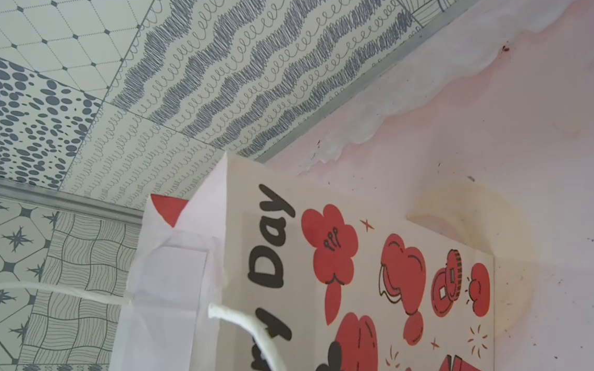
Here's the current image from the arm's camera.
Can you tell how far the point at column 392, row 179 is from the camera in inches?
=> 16.4 inches
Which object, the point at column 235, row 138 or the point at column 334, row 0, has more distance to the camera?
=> The point at column 235, row 138
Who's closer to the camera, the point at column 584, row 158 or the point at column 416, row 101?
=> The point at column 584, row 158
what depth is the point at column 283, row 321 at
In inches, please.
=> 5.6 inches
